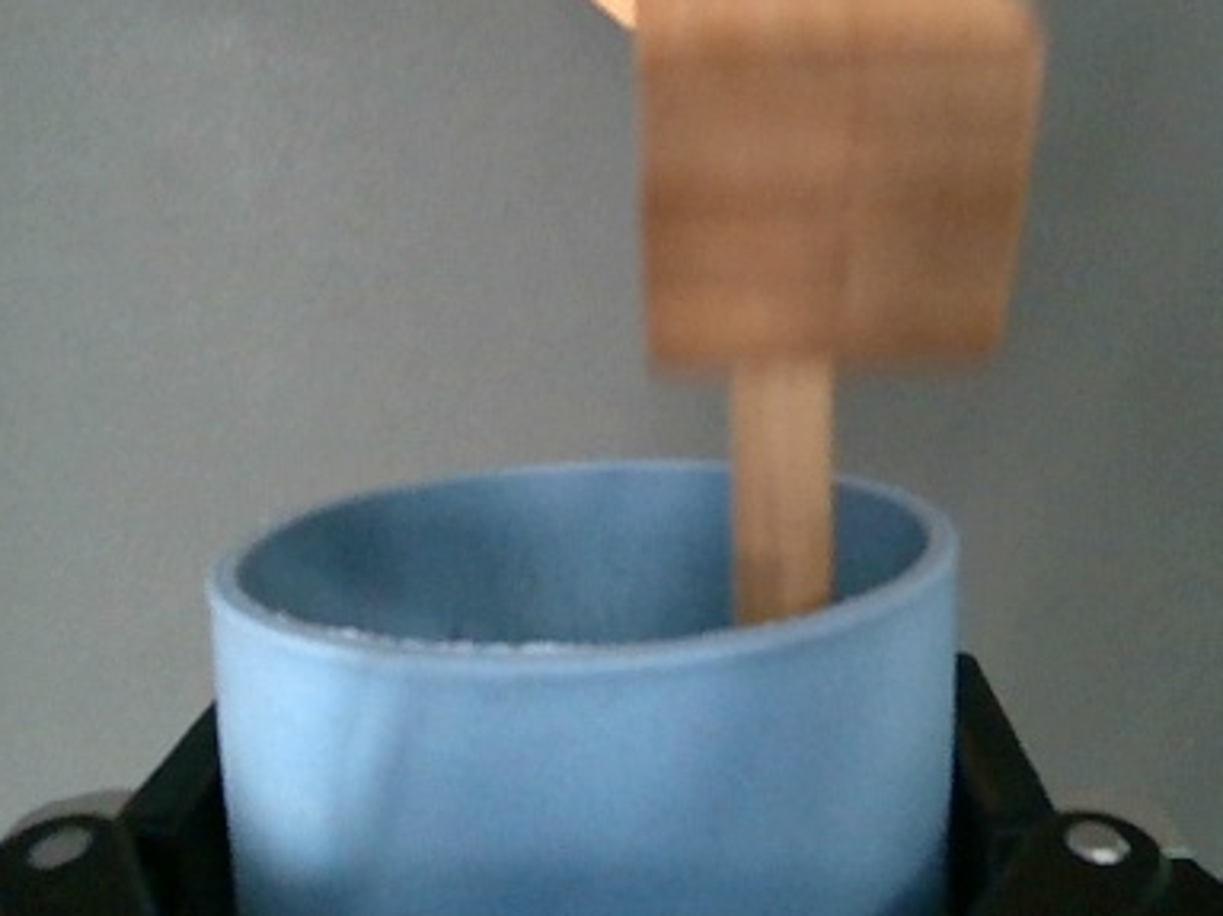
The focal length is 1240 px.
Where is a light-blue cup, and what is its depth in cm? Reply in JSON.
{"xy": [544, 802], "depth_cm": 9.5}
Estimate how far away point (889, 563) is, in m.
0.151
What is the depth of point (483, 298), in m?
0.479
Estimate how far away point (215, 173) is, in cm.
45.1
